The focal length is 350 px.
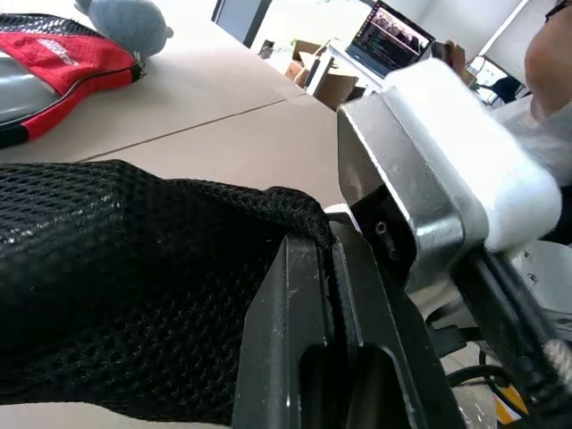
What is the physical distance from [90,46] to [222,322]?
0.329 m

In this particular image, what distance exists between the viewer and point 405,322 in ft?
0.200

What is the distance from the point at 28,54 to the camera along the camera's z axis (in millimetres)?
280

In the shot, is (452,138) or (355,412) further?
(452,138)

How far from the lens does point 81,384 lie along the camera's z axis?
0.318 feet

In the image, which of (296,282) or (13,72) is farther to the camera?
(13,72)

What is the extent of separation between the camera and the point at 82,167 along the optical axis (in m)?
0.105

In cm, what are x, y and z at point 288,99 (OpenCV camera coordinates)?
(0.3, -17.8, 53.7)

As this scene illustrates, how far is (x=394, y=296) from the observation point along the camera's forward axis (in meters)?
0.066

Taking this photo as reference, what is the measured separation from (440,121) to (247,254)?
64 millimetres

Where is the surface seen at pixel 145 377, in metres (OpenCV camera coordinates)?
(-0.039, 0.045, 0.098)

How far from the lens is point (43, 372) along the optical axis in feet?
0.320

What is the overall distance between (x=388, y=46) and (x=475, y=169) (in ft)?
4.098

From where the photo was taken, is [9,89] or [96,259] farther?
[9,89]

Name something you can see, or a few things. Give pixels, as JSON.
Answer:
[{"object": "person", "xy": [549, 53]}, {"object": "laptop", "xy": [393, 35]}]

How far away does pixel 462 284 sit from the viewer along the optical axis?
8.5 centimetres

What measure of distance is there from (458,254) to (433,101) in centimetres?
4.2

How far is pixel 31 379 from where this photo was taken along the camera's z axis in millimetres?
98
